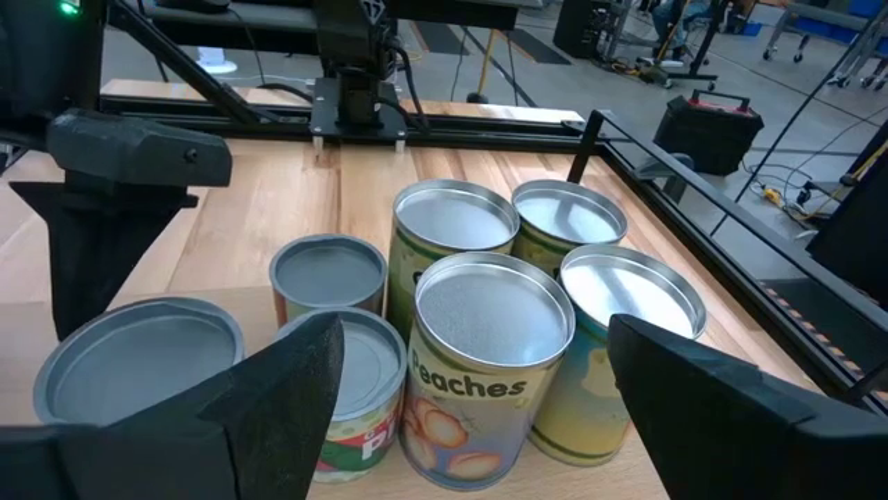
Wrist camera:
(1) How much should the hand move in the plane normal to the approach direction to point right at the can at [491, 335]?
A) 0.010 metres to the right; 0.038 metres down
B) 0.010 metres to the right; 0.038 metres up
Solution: A)
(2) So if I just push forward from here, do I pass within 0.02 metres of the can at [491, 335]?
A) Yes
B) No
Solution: B)
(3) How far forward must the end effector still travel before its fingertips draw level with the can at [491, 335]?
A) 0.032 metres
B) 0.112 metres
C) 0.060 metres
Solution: C)
